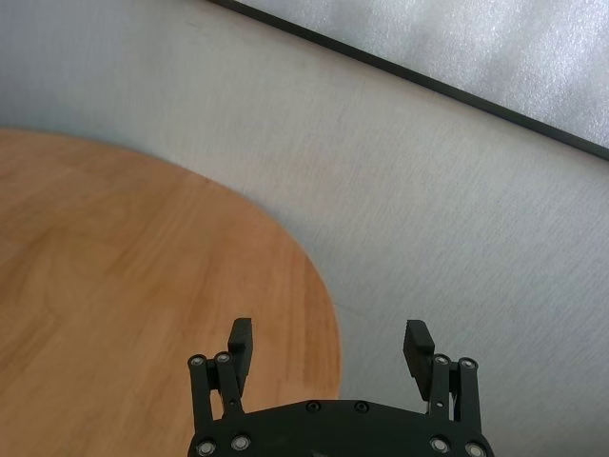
Give me the depth of pixel (490, 437). Measure in centimetres.
around 65.5 centimeters

What depth would a depth sensor at the camera report for pixel (221, 195)? Measure in centimetres.
around 56.1 centimeters

I'm wondering how far pixel (221, 195) is from pixel (225, 169). Measure in centimetres.
around 4.8 centimeters

